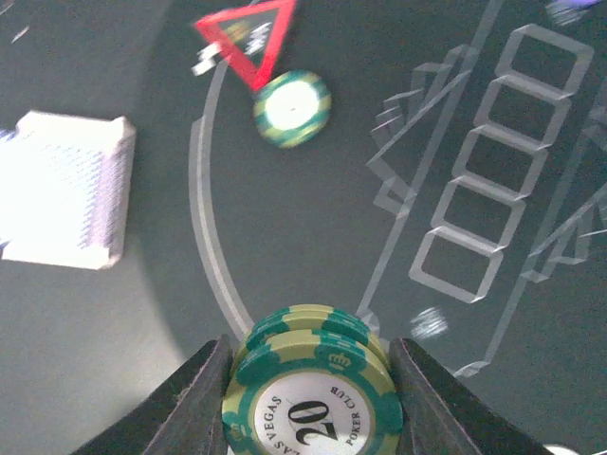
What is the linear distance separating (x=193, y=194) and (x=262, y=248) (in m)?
0.058

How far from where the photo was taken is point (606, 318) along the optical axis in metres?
0.233

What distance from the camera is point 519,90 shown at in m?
0.236

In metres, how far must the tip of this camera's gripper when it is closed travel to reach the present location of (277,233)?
0.152

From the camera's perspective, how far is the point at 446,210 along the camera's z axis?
0.781 feet

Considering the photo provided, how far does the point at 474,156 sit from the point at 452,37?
0.079 m

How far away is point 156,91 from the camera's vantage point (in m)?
0.248

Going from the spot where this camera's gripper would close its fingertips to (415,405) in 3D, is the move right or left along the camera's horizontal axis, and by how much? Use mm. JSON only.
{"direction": "right", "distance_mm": 20}

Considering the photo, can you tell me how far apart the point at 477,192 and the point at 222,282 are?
0.576 ft

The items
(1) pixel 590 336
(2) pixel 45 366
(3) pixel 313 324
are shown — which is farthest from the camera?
(2) pixel 45 366

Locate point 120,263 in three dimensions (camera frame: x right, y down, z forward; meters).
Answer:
(-0.121, 0.024, 0.250)

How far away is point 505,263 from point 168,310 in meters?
0.222

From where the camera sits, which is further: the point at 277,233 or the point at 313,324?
the point at 277,233

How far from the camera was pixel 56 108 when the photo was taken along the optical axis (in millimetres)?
253

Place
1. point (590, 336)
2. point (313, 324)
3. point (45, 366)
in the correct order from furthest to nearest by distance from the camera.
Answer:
point (45, 366)
point (590, 336)
point (313, 324)

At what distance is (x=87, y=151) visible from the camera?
214mm

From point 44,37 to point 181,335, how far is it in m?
0.226

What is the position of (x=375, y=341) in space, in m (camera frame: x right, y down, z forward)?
(0.018, 0.027, 0.087)

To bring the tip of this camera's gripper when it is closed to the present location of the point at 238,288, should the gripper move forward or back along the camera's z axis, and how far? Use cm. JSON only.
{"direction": "forward", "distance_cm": 14.9}

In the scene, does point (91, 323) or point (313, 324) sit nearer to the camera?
point (313, 324)

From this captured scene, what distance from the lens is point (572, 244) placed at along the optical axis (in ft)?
0.768

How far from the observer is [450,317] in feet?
0.780

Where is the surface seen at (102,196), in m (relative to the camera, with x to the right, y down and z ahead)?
(-0.118, -0.019, 0.222)

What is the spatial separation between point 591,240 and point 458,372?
0.119 meters

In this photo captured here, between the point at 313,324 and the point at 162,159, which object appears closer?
the point at 313,324

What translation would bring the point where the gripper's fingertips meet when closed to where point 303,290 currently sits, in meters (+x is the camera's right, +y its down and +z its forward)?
(0.000, 0.007, 0.147)

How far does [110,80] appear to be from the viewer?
0.251m
